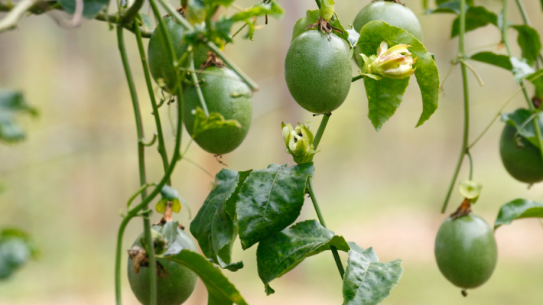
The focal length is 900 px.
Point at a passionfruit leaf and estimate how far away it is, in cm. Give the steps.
Position in the image: (294, 249)
Endpoints: (258, 266), (331, 231)
Span in the image = √((331 - 258)² + (266 - 231)²) = 81 px
Actual span ≈ 5.9 cm
Depth = focal length · actual span / span in the image = 900 · 5.9 / 81 = 65.6 cm
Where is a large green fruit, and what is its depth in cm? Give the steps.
Position in the image: (222, 104)
Endpoints: (218, 66), (222, 153)
Span in the image = √((222 - 218)² + (153 - 66)²) = 87 px
Actual span ≈ 6.4 cm
Depth = focal length · actual span / span in the image = 900 · 6.4 / 87 = 66.2 cm
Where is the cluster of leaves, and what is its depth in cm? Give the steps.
Position in the image: (284, 238)
Endpoints: (209, 192), (388, 292)
Span in the image = √((388 - 209)² + (292 - 192)²) = 205 px
Actual span ≈ 14.8 cm
Depth = focal length · actual span / span in the image = 900 · 14.8 / 205 = 65.0 cm
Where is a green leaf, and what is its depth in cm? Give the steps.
Position in the image: (415, 50)
Endpoints: (370, 21), (437, 107)
Span in the image = √((437 - 370)² + (107 - 21)²) = 109 px
Actual span ≈ 8.2 cm
Depth = focal length · actual span / span in the image = 900 · 8.2 / 109 = 67.7 cm
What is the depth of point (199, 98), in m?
0.66
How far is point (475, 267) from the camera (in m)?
0.82
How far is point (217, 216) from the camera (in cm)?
67.0
